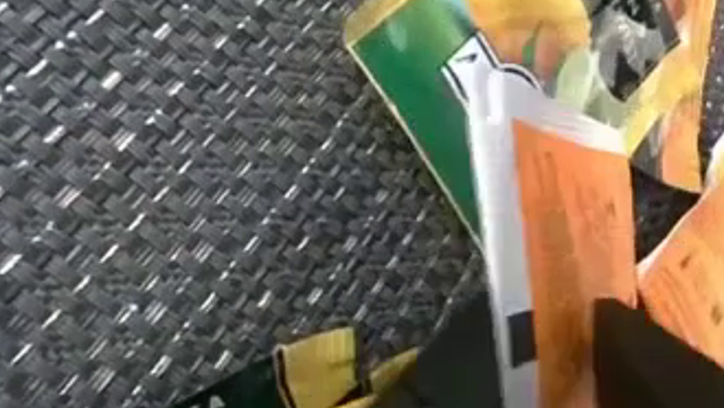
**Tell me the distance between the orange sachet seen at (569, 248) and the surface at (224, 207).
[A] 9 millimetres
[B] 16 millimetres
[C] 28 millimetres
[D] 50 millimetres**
D

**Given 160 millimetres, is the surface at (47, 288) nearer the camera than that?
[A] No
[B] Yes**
B

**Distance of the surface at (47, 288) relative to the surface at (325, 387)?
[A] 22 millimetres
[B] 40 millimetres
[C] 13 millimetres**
B

